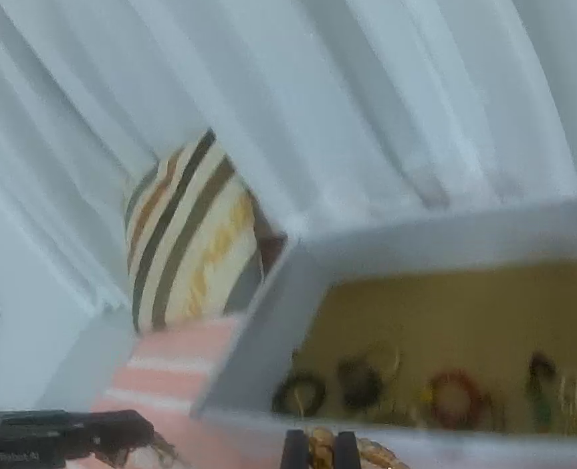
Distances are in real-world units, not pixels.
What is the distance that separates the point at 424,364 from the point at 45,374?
44.14 inches

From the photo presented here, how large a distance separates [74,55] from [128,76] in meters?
0.144

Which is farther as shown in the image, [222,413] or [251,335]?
[251,335]

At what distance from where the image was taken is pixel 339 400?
446 millimetres

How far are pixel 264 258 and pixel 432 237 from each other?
388mm

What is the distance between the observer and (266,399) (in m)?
0.499

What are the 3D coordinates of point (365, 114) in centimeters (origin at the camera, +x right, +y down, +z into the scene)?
(9.9, -16.6, 53.3)

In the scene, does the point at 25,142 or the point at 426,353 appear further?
the point at 25,142

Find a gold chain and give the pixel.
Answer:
[392,465]

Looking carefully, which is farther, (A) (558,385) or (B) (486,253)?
(B) (486,253)

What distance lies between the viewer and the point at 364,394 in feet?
1.421

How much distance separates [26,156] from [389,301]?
2.906ft

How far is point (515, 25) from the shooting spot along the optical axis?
33.3 cm

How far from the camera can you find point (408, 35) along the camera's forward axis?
455 millimetres

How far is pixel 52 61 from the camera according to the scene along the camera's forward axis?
2.431 feet

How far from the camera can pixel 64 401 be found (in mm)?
874

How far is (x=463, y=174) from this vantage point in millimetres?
546

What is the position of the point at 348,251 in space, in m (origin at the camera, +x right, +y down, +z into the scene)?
(0.085, 0.023, 0.589)
